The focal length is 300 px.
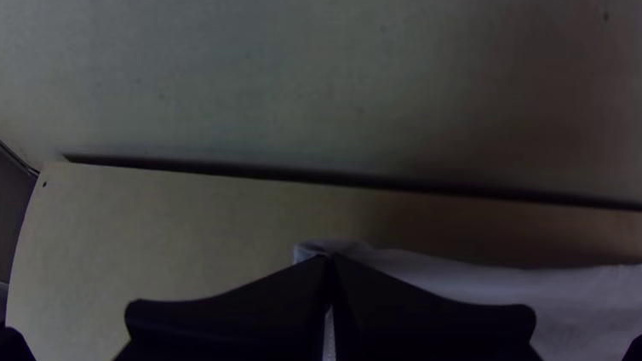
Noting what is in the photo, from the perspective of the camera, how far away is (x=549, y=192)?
0.20 meters

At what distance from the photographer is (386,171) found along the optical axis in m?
0.21

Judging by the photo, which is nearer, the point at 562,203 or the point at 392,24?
the point at 392,24

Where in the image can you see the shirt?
[603,302]

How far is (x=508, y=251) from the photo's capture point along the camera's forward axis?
0.17 metres

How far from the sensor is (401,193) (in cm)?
19.1

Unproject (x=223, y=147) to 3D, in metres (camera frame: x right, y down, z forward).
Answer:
(-0.071, -0.024, 0.207)

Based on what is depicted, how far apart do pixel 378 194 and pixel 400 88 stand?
0.07m

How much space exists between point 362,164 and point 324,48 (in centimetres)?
9.6

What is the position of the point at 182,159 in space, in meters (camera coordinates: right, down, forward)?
(-0.115, -0.018, 0.226)

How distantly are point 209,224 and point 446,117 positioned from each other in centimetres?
16.1

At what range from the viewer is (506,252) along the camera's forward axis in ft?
0.55

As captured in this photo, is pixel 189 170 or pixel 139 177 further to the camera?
pixel 189 170

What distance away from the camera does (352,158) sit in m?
0.20

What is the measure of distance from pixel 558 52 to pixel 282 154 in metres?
0.18

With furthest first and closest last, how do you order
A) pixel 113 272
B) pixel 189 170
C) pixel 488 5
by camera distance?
pixel 189 170 > pixel 113 272 > pixel 488 5

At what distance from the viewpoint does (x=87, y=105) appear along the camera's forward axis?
0.17 meters

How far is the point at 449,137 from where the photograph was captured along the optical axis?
0.17 meters
